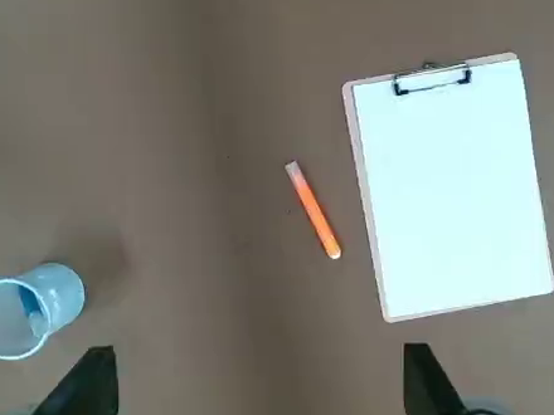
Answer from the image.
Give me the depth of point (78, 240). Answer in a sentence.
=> Looking through the camera, point (78, 240) is about 63.3 centimeters away.
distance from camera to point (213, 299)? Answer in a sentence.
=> Along the camera's viewing axis, point (213, 299) is 63.3 centimeters out.
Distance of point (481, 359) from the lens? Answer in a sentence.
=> Looking through the camera, point (481, 359) is about 62.4 centimeters away.
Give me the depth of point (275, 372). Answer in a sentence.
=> The distance from the camera to point (275, 372) is 63.8 centimeters.
